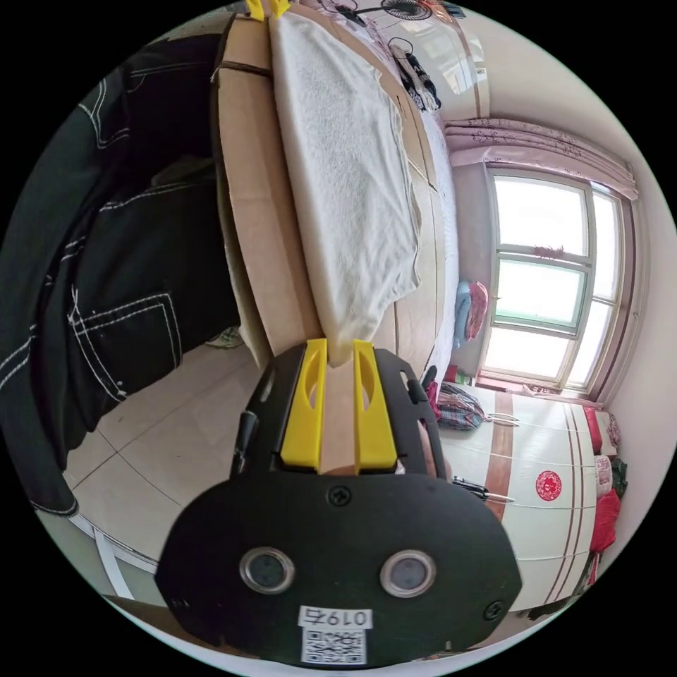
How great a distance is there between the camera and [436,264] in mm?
826

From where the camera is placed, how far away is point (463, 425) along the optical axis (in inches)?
79.88

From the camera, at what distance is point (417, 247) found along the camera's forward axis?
1.483 feet

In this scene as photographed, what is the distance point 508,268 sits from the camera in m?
2.199

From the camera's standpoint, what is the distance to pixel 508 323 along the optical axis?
2.484 metres

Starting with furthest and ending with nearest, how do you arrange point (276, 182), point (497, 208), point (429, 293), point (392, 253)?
point (497, 208) → point (429, 293) → point (392, 253) → point (276, 182)

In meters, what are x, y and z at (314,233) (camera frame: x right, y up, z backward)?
(-0.026, 0.109, -0.175)

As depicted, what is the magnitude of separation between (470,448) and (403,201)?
97.59 inches

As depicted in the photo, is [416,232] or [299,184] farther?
[416,232]

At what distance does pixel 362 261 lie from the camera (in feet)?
0.844

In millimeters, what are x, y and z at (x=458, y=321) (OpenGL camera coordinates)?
(1392, 290, -2123)

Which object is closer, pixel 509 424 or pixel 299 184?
pixel 299 184

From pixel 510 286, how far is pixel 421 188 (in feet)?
9.397

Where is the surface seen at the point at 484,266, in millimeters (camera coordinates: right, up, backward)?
(1955, 1086, -2199)

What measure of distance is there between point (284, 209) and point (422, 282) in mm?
574

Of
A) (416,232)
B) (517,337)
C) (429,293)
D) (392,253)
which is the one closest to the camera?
(392,253)

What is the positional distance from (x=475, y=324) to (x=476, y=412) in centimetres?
109.8

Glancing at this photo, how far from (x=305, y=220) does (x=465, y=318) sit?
2.444m

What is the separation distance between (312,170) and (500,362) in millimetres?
3832

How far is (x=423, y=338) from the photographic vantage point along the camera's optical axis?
73.2 centimetres

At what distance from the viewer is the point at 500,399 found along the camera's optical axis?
2.282 m

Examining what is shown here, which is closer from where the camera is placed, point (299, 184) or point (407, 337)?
point (299, 184)

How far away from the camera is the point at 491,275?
2.201m
